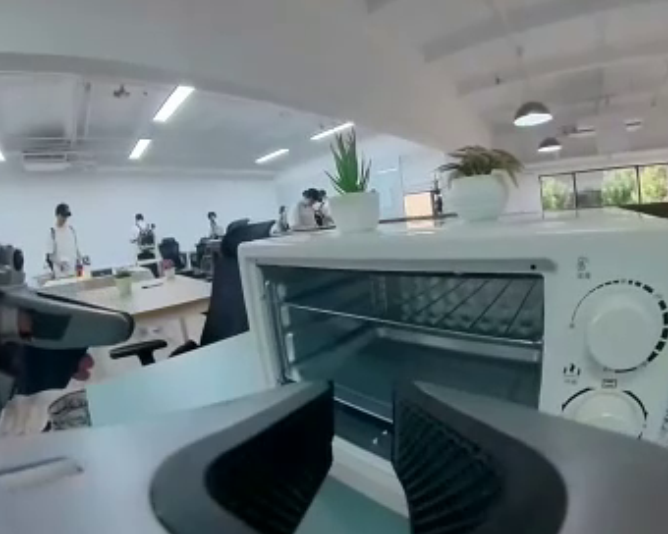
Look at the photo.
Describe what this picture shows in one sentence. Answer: A gripper with two dark jaws faces a white toaster oven with two potted plants on top, in a bright office where several people are standing in the background.
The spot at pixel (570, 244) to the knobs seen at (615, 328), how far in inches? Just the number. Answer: 2.0
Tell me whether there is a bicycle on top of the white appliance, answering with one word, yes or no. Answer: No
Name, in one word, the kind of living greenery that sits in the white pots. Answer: Plants
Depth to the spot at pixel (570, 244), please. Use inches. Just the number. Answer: 5.1
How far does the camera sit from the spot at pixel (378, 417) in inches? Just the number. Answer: 12.5
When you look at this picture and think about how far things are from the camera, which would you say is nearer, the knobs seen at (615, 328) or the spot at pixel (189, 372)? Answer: knobs seen at (615, 328)
